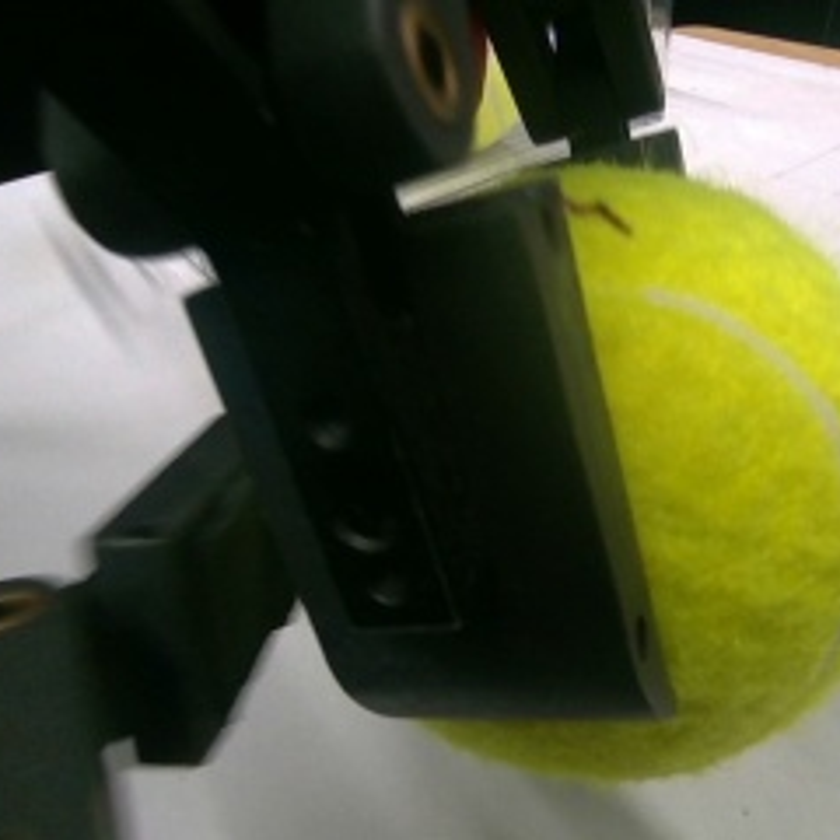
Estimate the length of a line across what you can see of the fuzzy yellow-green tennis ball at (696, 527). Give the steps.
True size ≈ 5.0 cm
Edges: (638, 780), (770, 214)
Apparent size = sqrt((770 - 638)^2 + (780 - 214)^2) = 581 px
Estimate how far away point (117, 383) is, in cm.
23.7
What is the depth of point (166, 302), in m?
0.27
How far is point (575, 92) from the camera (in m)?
0.09
